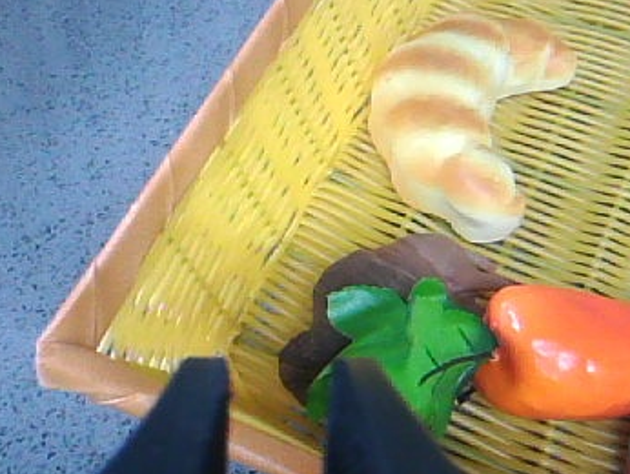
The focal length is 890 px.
**What's farther from the viewpoint: the spot at pixel (130, 106) or the spot at pixel (272, 360)?**
The spot at pixel (130, 106)

**What's farther from the viewpoint: the spot at pixel (203, 143) or the spot at pixel (545, 0)?**
The spot at pixel (545, 0)

**Depth reading at the spot at pixel (450, 423)?**
12 in

**How far away does the spot at pixel (284, 13) sit from the point where this was shot?**
12 in

